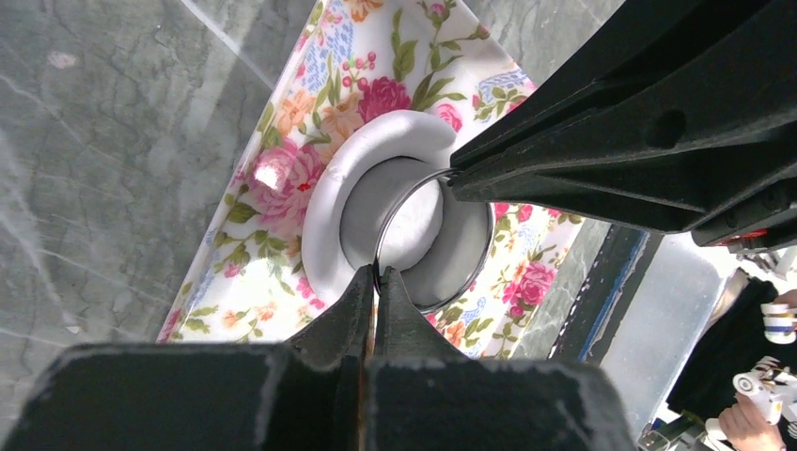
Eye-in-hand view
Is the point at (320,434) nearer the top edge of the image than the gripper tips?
No.
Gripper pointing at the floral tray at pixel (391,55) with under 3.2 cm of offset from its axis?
No.
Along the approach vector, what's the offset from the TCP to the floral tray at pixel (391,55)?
2.6 in.
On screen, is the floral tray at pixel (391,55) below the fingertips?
No.
